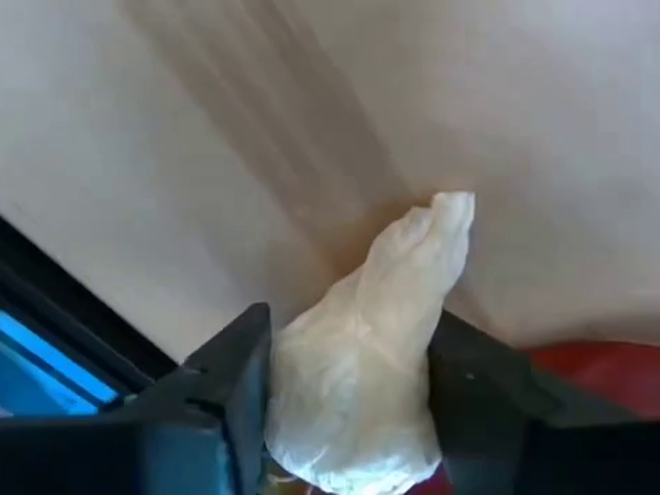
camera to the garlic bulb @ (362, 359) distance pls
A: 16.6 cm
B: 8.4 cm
B
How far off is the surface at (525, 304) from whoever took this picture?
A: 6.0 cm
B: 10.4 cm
B
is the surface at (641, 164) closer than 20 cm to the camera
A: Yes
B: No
A
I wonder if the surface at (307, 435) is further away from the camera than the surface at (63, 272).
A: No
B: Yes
A
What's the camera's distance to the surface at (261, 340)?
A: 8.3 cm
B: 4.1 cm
A
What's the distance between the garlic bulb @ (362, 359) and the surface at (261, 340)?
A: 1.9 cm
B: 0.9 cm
A
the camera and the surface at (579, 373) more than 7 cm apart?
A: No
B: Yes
B
